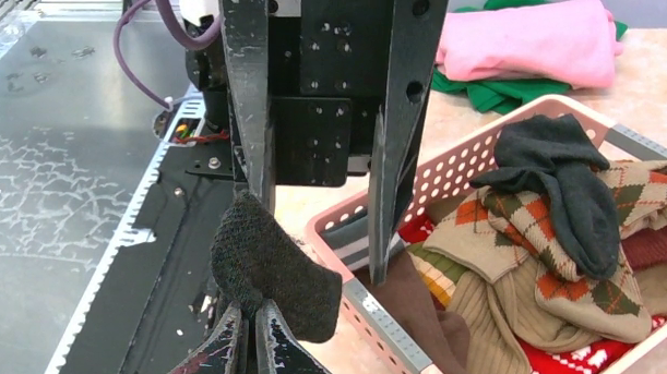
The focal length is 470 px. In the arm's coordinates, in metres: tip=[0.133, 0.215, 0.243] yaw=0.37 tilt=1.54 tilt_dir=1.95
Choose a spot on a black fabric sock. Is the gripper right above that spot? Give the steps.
Black fabric sock: pixel (545, 152)
Where the gripper would land: (255, 312)
Offset right in the image ≈ 0.210 m
Offset up in the image ≈ 0.205 m
Image right, in the arm's axes = (cos(yaw), sin(yaw)) = (cos(0.37), sin(0.37)) = (0.932, 0.362)
Image up, in the arm's axes = (-sin(yaw), cos(yaw)) = (-0.362, 0.932)
Move = offset right × image right + offset up × image up = 0.210 × (0.932, 0.362) + 0.205 × (-0.362, 0.932) = (0.122, 0.267) m
Target = tip + move = (0.133, 0.215) + (0.122, 0.267) = (0.255, 0.482) m
Length of the move = √(0.122² + 0.267²) = 0.294 m
Lined up (within 0.02 m)? 0.294 ≥ 0.02, so no
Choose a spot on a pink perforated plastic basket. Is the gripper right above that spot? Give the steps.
Pink perforated plastic basket: pixel (445, 172)
Where the gripper would land: (255, 312)
Offset right in the image ≈ 0.155 m
Offset up in the image ≈ 0.241 m
Image right, in the arm's axes = (cos(yaw), sin(yaw)) = (cos(0.37), sin(0.37)) = (0.932, 0.362)
Image up, in the arm's axes = (-sin(yaw), cos(yaw)) = (-0.362, 0.932)
Move = offset right × image right + offset up × image up = 0.155 × (0.932, 0.362) + 0.241 × (-0.362, 0.932) = (0.057, 0.281) m
Target = tip + move = (0.133, 0.215) + (0.057, 0.281) = (0.190, 0.496) m
Length of the move = √(0.057² + 0.281²) = 0.287 m
Lined up (within 0.02 m)? 0.287 ≥ 0.02, so no
